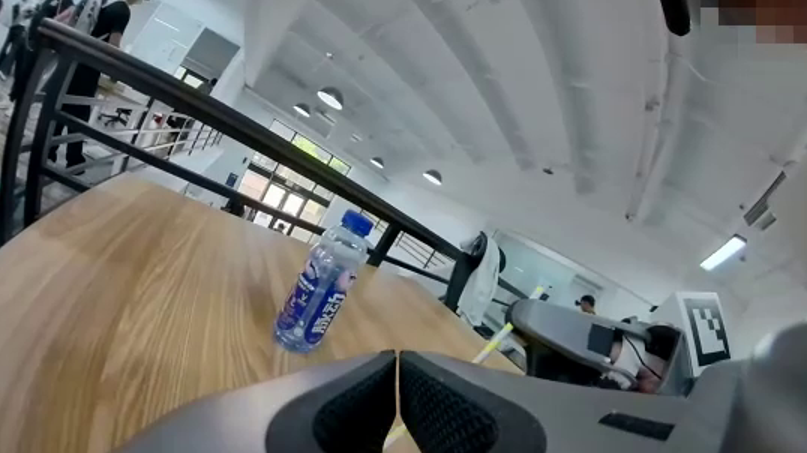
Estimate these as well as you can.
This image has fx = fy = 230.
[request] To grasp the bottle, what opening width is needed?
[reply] about 6.2 cm
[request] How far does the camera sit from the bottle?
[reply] about 26.6 cm
